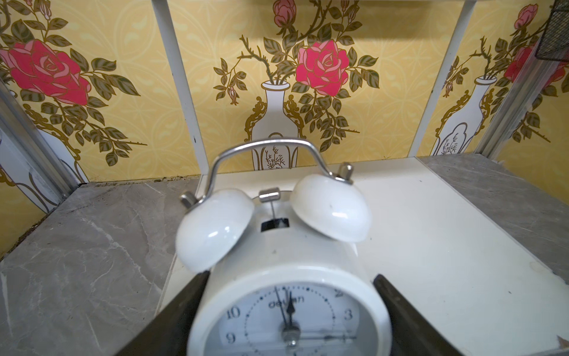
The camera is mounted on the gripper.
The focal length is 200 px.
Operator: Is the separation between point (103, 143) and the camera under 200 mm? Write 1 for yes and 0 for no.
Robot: 0
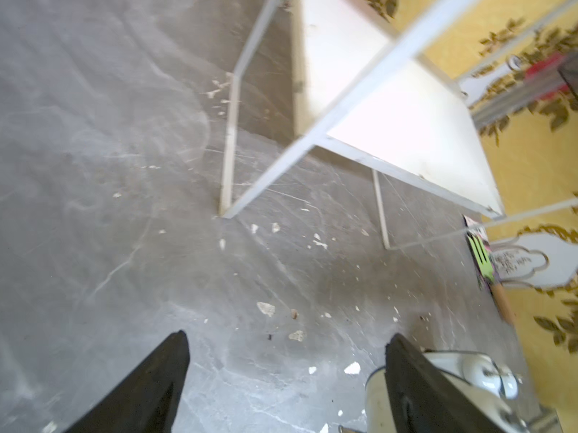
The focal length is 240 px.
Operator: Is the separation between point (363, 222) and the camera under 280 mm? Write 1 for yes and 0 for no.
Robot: 0
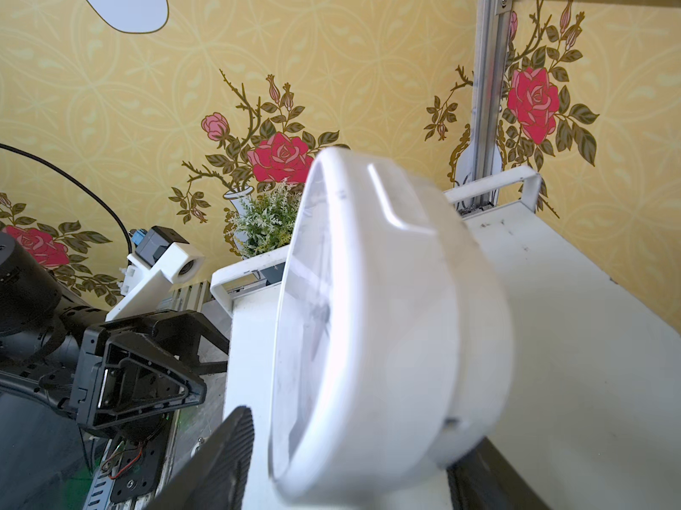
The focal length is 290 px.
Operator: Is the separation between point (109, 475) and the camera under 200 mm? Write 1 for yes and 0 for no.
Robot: 0
